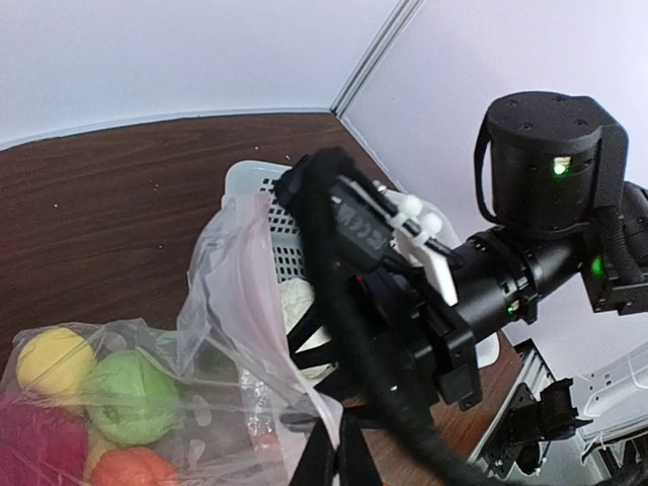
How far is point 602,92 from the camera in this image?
413 millimetres

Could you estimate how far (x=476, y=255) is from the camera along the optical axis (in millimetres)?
176

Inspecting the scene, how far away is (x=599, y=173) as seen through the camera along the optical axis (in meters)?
0.13

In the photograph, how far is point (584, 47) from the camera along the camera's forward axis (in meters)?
0.41

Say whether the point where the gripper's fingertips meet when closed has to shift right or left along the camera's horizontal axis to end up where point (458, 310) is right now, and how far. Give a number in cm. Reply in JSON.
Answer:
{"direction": "right", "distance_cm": 6.2}

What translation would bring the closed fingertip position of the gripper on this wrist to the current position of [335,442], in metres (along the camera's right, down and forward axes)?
(0.000, -0.005, -0.017)

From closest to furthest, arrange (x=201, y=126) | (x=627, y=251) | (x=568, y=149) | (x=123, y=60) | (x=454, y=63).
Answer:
(x=568, y=149) → (x=627, y=251) → (x=123, y=60) → (x=201, y=126) → (x=454, y=63)

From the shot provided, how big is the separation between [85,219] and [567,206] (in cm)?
46.4

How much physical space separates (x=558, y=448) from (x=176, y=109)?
0.97 meters

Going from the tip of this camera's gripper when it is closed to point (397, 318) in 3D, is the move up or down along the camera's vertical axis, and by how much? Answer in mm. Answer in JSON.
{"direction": "up", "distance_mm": 22}

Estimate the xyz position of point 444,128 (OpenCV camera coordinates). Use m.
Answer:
(0.232, -0.258, 0.647)

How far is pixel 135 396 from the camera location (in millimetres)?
219

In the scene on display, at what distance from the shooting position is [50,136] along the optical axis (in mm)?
367

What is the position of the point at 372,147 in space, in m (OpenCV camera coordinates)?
(0.093, -0.252, 0.785)

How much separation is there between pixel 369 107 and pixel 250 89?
0.29m

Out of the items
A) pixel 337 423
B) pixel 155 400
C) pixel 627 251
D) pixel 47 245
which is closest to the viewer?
pixel 337 423

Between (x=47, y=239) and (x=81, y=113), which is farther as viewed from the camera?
(x=81, y=113)

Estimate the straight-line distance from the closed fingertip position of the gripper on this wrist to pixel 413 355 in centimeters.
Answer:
6.1

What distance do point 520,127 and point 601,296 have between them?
0.358 ft

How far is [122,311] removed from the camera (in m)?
0.31

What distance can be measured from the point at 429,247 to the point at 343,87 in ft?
2.38

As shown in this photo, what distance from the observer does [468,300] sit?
0.16m

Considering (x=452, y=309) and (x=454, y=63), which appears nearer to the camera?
(x=452, y=309)

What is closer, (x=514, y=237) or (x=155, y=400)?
(x=514, y=237)

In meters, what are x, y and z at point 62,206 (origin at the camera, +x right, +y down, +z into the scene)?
(-0.338, -0.058, 0.330)

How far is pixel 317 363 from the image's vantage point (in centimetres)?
21.3

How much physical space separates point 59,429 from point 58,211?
0.28 meters
